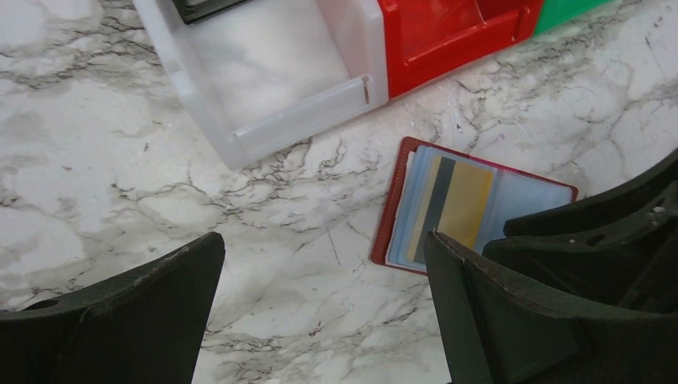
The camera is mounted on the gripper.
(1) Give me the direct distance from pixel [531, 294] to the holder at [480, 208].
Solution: about 21 centimetres
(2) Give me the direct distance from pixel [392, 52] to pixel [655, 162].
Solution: about 28 centimetres
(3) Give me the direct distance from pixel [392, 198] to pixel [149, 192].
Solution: about 18 centimetres
